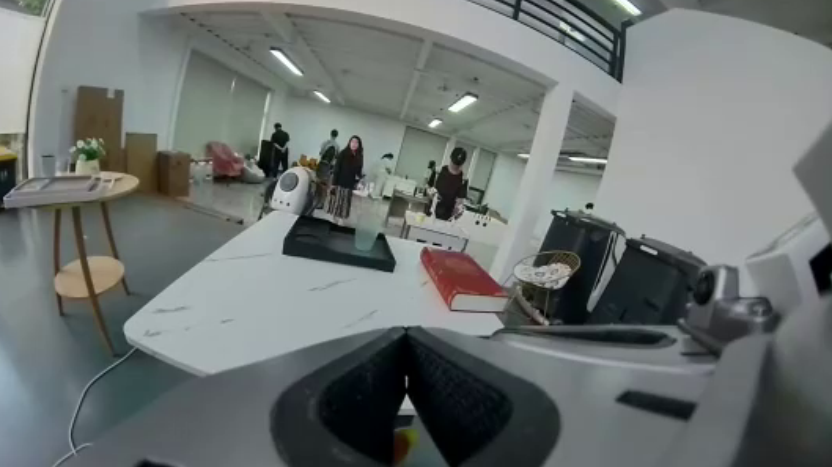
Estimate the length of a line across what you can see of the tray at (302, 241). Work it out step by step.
True span ≈ 32.0 cm
Edges: (288, 234), (392, 253)
Span in pixels = √((392 − 288)² + (253 − 234)²) = 106 px
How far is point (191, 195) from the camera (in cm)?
323.0
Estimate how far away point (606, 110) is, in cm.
217.0
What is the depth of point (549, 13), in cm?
197.6
